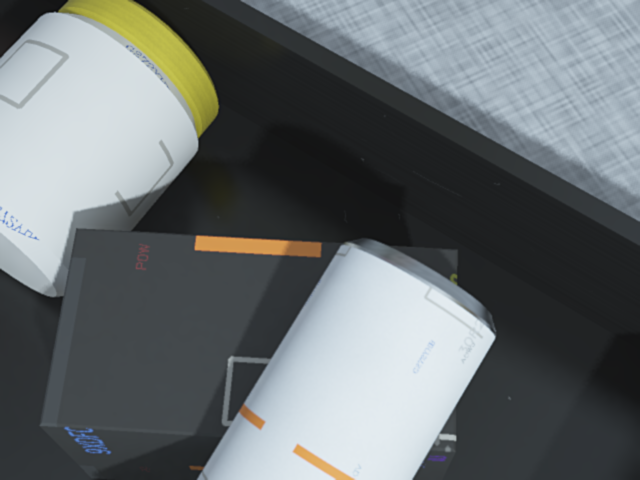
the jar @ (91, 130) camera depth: 14.3 inches.
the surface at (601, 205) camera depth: 13.9 inches.
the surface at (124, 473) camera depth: 14.7 inches.
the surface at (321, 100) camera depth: 15.7 inches.
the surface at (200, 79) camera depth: 15.5 inches.
